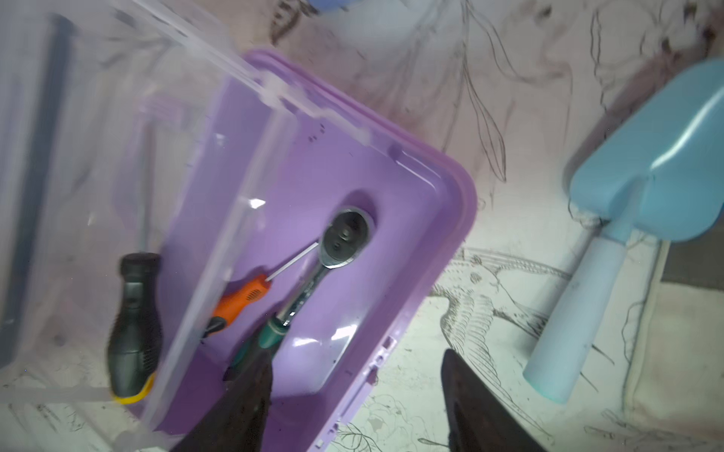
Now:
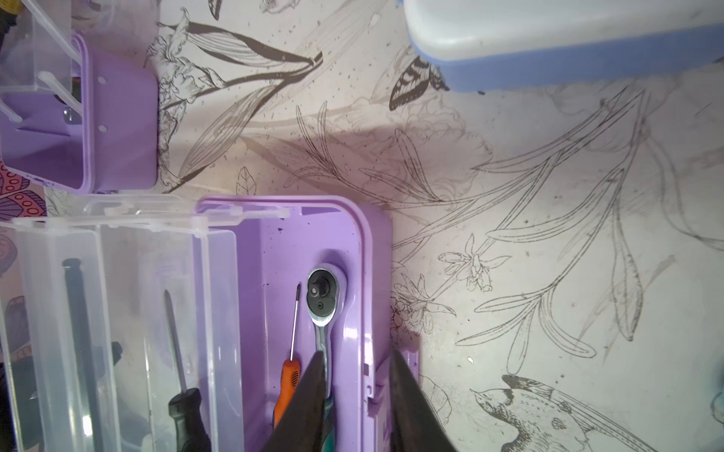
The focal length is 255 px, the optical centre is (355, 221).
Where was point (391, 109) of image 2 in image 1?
[275, 45]
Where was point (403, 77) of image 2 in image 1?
[277, 11]
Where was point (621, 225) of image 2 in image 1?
[474, 88]
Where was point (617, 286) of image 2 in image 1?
[484, 140]
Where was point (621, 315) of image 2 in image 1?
[494, 163]
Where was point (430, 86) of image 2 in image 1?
[303, 15]
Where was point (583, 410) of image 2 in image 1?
[489, 256]
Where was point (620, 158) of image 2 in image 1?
[459, 34]
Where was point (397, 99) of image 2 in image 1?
[277, 34]
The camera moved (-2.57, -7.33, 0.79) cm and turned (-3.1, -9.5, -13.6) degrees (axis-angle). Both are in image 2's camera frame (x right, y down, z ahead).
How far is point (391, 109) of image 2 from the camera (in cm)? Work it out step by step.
Same point in image 1: (275, 45)
Lens distortion: small, but non-square pixels can throw off triangulation
Depth by eye ≈ 20.1 cm
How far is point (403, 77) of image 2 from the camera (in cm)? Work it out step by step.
Same point in image 1: (277, 11)
Lens distortion: small, but non-square pixels can throw off triangulation
Depth by eye ≈ 19.5 cm
